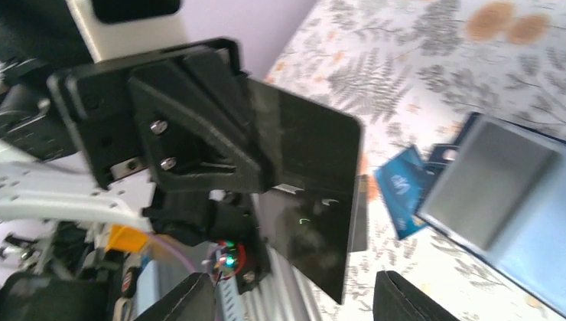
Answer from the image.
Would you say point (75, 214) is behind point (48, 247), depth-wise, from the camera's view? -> no
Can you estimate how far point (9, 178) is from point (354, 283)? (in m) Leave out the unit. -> 0.419
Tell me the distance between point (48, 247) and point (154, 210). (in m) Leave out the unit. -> 3.413
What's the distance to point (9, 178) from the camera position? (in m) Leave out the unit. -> 0.397
